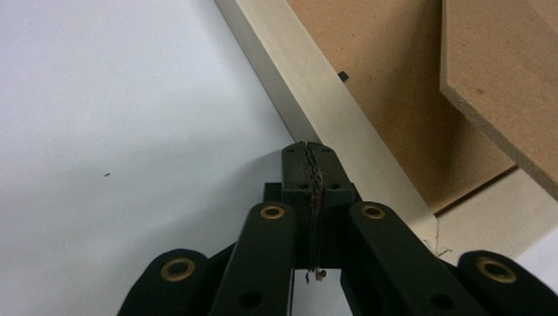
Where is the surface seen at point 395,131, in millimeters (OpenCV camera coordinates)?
(50, -12, 124)

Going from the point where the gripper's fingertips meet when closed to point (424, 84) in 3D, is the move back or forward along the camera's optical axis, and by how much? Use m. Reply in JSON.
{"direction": "forward", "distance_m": 0.031}

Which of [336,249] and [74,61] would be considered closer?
[336,249]

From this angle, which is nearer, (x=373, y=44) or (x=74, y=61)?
(x=74, y=61)

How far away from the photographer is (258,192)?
110 mm

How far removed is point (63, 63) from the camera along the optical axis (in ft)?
0.39

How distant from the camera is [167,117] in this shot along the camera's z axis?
117 mm

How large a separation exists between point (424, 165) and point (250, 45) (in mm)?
92

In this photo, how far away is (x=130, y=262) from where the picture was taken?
0.09 metres

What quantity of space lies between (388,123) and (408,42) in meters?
0.07

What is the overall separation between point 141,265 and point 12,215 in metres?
0.04

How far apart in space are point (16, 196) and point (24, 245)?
1.7cm

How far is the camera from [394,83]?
14.0 cm

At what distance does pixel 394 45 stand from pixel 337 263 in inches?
5.03

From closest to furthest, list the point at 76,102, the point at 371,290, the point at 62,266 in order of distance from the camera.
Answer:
the point at 371,290 < the point at 62,266 < the point at 76,102

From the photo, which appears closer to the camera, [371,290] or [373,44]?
[371,290]

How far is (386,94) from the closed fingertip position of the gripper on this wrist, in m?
0.06

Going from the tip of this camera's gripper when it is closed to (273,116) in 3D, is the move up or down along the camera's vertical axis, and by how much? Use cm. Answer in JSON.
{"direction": "up", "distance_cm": 2.6}

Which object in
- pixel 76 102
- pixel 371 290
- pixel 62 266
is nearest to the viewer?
pixel 371 290

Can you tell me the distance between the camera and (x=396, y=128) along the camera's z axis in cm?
12.5

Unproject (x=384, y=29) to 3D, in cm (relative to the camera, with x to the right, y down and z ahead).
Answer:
(6.0, -7.2, 16.0)

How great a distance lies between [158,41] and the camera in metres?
0.13

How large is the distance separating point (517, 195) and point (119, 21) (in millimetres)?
199

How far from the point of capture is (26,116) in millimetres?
107

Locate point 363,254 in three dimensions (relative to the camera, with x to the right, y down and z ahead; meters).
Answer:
(0.019, 0.021, 0.063)

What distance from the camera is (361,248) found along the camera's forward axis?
0.06 metres

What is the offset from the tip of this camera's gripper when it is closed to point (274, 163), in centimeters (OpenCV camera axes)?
(-1.1, -0.5, 0.2)
